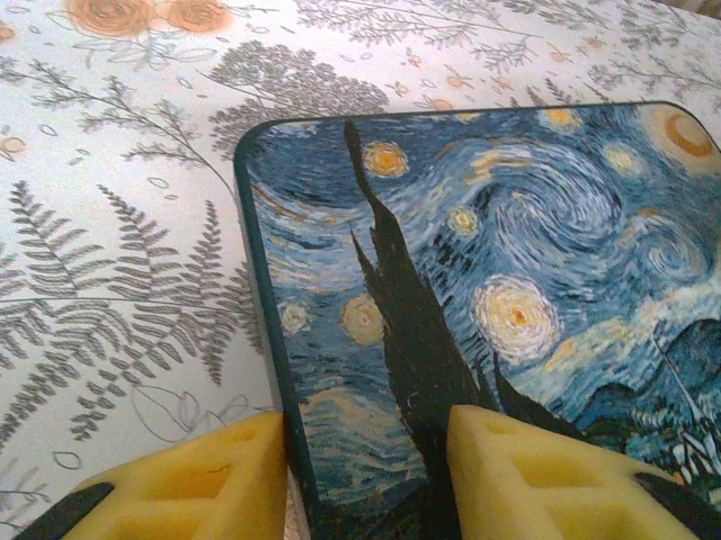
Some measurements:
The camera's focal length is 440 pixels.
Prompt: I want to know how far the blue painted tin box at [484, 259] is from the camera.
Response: About 11 cm from the camera.

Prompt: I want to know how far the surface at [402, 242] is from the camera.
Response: About 11 cm from the camera.

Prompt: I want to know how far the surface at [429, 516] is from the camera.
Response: About 8 cm from the camera.

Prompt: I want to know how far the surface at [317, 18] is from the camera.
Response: About 25 cm from the camera.

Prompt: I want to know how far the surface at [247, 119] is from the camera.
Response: About 21 cm from the camera.

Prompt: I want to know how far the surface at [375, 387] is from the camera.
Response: About 9 cm from the camera.

